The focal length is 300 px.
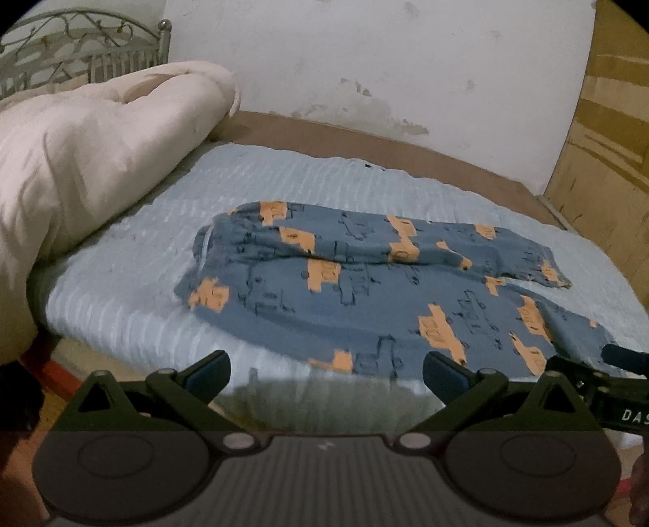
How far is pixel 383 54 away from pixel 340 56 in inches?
8.31

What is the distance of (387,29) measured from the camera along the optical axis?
3.373ft

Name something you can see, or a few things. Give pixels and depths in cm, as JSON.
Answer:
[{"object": "rolled quilt", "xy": [89, 162], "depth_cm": 29.5}]

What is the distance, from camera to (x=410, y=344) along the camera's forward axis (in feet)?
0.881

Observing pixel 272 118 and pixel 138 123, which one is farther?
pixel 272 118

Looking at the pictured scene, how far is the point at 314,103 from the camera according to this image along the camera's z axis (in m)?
1.340

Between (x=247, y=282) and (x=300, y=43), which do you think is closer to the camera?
(x=247, y=282)

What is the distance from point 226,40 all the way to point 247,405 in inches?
68.80

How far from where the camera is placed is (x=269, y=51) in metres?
1.190

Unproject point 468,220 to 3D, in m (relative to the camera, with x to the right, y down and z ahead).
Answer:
(0.286, -0.121, 0.554)

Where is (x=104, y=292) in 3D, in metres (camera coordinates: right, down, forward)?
(-0.232, 0.013, 0.250)

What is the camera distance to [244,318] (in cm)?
25.3

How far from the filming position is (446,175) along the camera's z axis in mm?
1029

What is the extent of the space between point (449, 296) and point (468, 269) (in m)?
0.079

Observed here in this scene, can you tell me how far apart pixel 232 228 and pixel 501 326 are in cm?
35.6

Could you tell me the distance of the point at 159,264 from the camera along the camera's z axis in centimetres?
32.0

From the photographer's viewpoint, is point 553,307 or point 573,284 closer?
point 553,307

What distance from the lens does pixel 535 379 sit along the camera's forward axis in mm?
255
